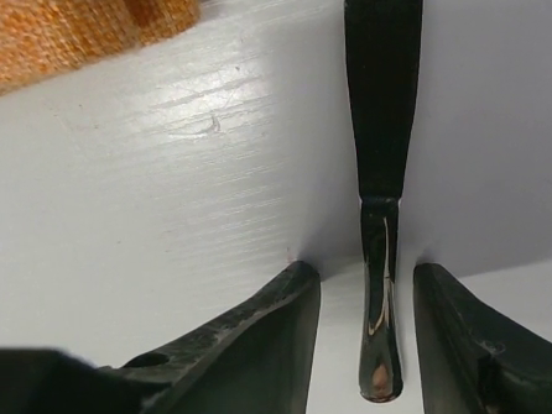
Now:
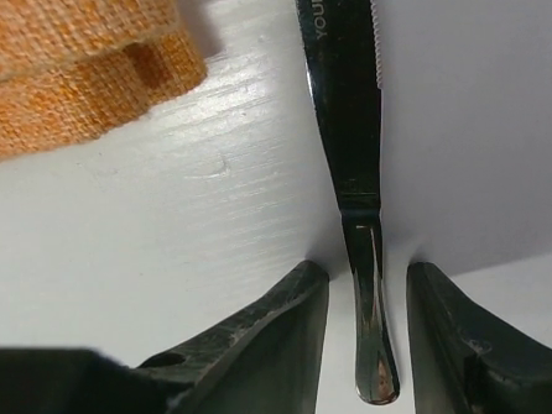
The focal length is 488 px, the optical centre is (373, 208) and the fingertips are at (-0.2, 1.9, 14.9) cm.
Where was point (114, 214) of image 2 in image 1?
[92, 173]
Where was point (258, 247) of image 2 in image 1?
[244, 217]
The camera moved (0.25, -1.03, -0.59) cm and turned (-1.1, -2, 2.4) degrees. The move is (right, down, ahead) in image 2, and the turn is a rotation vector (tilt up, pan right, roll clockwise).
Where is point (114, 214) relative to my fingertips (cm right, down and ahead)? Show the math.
Same point in image 1: (92, 173)
Lens distortion: small
Without the rotation = (92, 173) rotated by (1.1, 2, -2.4) degrees = (113, 176)
Shift in y = 176 - 214 = -38 px
Pixels from centre = 176 - 208 = -32 px
Depth = (focal length * move down - pixels from centre * move ahead) / shift = (488 * (-1.03) - (-32) * (-0.59)) / (-38) = (-502.64 - 18.88) / (-38) = -521.52 / (-38) = 13.7 cm
Right of the camera = (x - centre x) * depth / focal length = (114 - 373) * 13.7 / 488 = -7.3 cm
Down from the camera = (y - centre y) * depth / focal length = (214 - 208) * 13.7 / 488 = 0.2 cm
Offset = (right, down, depth) - fingertips = (-7.3, 0.2, 13.7) - (-0.2, 1.9, 14.9) = (-7.1, -1.7, -1.2) cm
Between the fingers? no
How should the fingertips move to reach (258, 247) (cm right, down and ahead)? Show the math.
Same point in image 1: (244, 217)
Lens distortion: small
Without the rotation = (244, 217) rotated by (1.1, 2, -2.4) degrees = (262, 213)
Shift in y = 213 - 247 = -34 px
Pixels from centre = 213 - 208 = 5 px
Depth = (focal length * move down - pixels from centre * move ahead) / shift = (488 * (-1.03) - 5 * (-0.59)) / (-34) = (-502.64 - (-2.95)) / (-34) = -499.69 / (-34) = 14.7 cm
Right of the camera = (x - centre x) * depth / focal length = (258 - 373) * 14.7 / 488 = -3.5 cm
Down from the camera = (y - centre y) * depth / focal length = (247 - 208) * 14.7 / 488 = 1.2 cm
Offset = (right, down, depth) - fingertips = (-3.5, 1.2, 14.7) - (-0.2, 1.9, 14.9) = (-3.3, -0.7, -0.2) cm
Between the fingers? maybe
